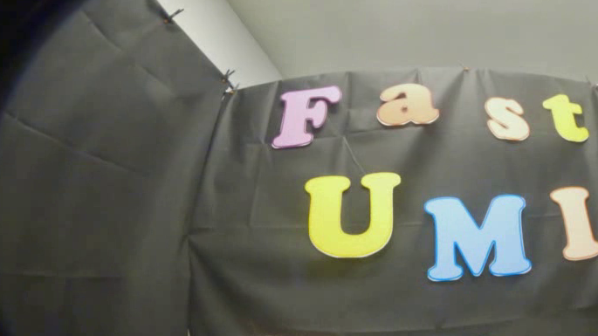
sensor-to-pixel (236,153) distance: 135 cm
sensor-to-pixel (200,295) distance: 100 cm
sensor-to-pixel (341,92) distance: 138 cm
sensor-to-pixel (537,40) distance: 172 cm
